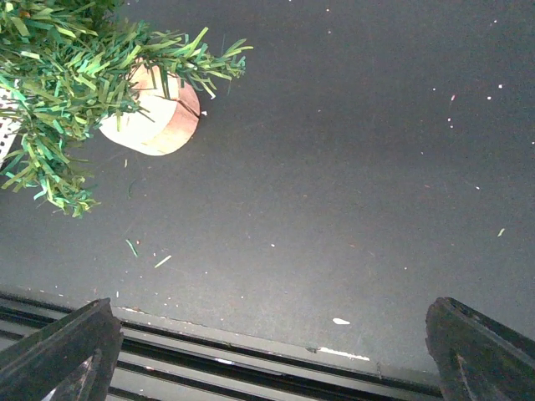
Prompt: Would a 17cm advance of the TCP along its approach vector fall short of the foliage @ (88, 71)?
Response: nope

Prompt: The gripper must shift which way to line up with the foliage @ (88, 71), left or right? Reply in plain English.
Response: Left, that's it.

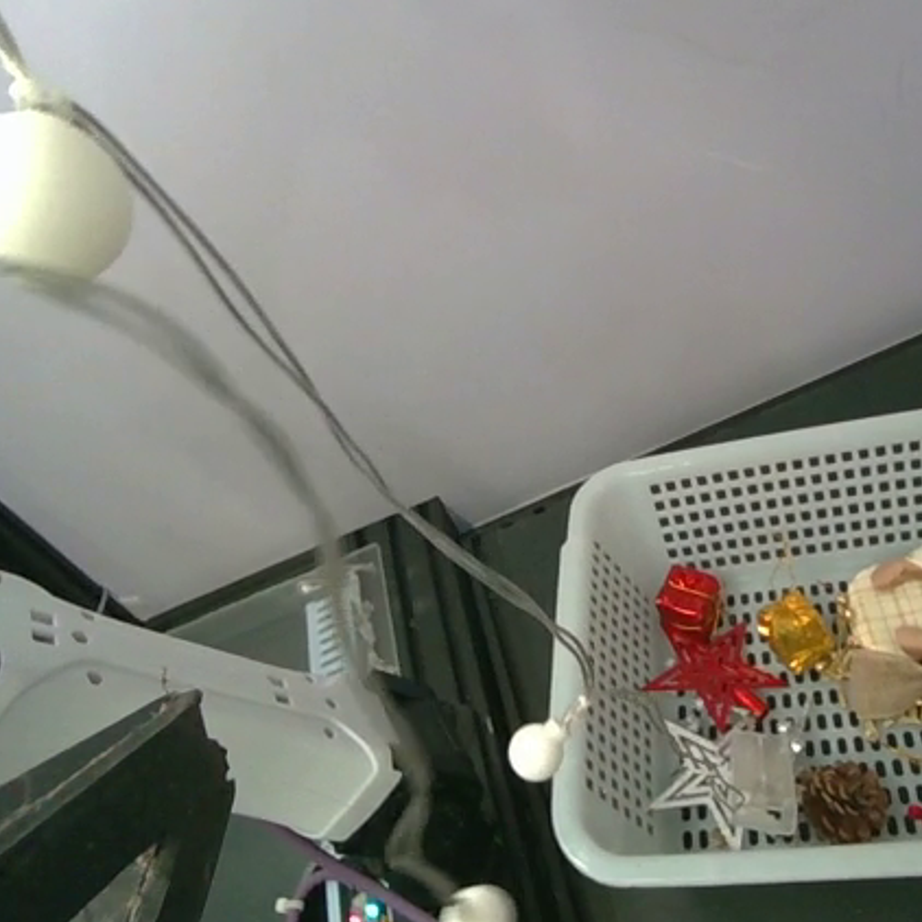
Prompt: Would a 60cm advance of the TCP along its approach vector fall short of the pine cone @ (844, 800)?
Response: nope

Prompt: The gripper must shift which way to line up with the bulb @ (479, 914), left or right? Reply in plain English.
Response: Left, that's it.

